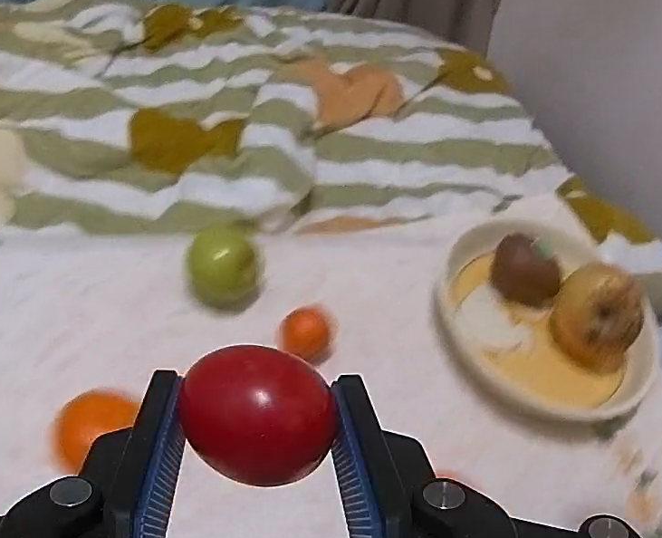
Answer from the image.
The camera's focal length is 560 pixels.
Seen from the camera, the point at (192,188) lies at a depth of 67.7 cm.
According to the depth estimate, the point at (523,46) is 128.5 cm from the camera.
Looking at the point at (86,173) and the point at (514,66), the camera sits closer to the point at (86,173).
